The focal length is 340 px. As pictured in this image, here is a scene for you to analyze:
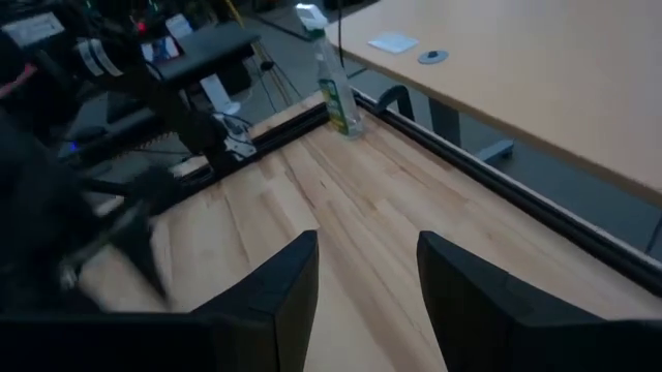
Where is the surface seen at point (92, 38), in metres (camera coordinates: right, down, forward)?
(-0.310, -0.192, 0.427)

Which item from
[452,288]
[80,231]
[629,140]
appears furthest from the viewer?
[629,140]

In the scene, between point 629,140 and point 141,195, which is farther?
point 629,140

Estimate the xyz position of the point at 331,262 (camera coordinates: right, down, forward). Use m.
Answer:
(-0.002, 0.118, 0.523)

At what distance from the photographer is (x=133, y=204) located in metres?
0.270

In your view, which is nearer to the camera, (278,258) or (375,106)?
(278,258)

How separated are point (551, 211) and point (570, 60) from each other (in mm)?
400

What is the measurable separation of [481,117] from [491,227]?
256mm

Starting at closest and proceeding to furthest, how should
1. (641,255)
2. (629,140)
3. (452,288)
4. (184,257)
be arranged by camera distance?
(452,288)
(641,255)
(629,140)
(184,257)

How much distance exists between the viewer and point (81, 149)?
42.97 inches

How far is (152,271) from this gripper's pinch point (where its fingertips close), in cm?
23.6

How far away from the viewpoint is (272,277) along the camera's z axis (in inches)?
2.83

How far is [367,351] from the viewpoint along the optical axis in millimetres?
407

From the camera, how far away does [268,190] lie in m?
0.718

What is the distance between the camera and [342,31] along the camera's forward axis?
1276mm

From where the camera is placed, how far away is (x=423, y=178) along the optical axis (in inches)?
23.63

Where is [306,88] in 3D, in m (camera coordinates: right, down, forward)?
(-0.230, -0.870, 2.930)

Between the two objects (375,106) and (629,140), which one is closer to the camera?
(629,140)

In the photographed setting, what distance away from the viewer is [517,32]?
0.825 meters

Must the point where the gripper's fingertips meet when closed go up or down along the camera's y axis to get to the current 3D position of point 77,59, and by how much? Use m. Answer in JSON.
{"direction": "up", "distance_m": 0.183}

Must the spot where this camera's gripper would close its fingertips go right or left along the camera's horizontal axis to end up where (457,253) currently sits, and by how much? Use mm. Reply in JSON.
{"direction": "right", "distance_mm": 22}

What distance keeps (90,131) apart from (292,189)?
88.6 centimetres

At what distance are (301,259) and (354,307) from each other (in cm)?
40.4

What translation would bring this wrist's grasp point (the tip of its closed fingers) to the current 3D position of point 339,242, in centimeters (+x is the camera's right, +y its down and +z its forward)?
(0.1, 7.2, 44.1)

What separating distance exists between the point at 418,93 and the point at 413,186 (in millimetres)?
321

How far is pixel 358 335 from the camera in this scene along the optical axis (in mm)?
426

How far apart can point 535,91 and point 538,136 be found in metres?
0.143
